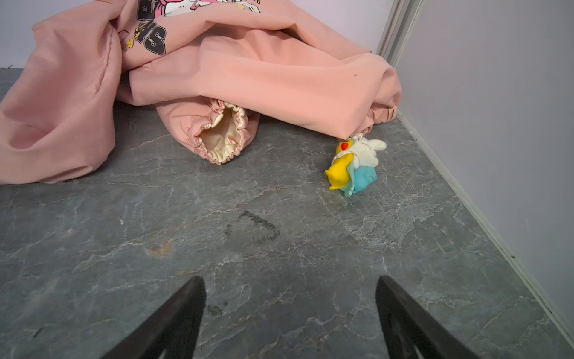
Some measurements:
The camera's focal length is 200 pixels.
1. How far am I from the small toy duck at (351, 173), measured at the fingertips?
0.125 meters
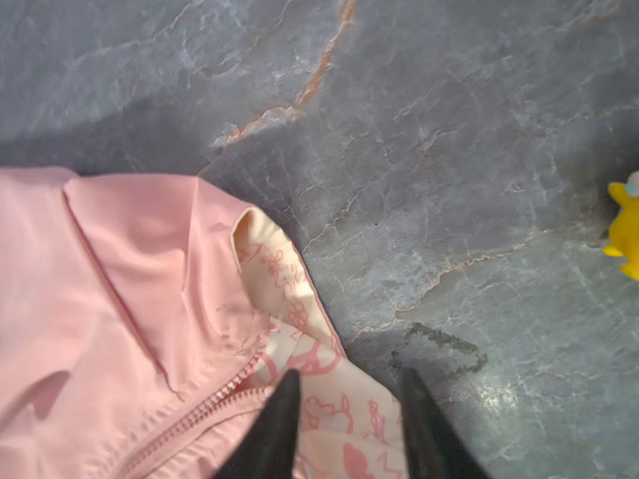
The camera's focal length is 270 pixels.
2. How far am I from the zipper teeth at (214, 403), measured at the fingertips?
0.080 meters
